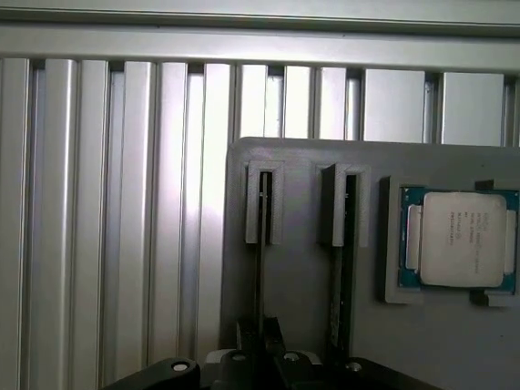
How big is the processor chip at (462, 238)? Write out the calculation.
Actual size: about 4.2 cm
Edges: (461, 286), (464, 192)
Apparent size = sqrt((464 - 461)^2 + (286 - 192)^2) = 94 px
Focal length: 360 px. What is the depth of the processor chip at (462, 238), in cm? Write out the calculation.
Distance from the camera = focal length * actual size / apparent size = 360 * 4.2 / 94 = 16.1 cm
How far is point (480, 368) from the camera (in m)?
0.172
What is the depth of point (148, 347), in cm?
18.0
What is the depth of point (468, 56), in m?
0.178
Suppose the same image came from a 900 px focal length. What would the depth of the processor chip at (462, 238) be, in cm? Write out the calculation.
Distance from the camera = focal length * actual size / apparent size = 900 * 4.2 / 94 = 40.2 cm
